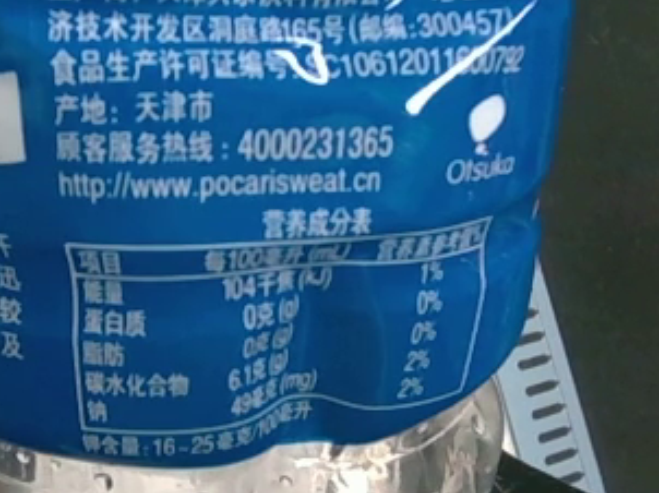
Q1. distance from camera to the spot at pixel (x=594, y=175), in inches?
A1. 17.7 inches

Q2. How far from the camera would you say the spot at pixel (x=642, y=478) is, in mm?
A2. 423 millimetres

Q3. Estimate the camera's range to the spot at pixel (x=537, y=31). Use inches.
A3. 2.6 inches

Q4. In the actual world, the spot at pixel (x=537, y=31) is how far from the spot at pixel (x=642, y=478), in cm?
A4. 40.1 centimetres

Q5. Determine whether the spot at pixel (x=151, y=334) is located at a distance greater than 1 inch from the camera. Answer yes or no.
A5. yes

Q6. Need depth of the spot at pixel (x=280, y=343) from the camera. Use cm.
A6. 6.4 centimetres

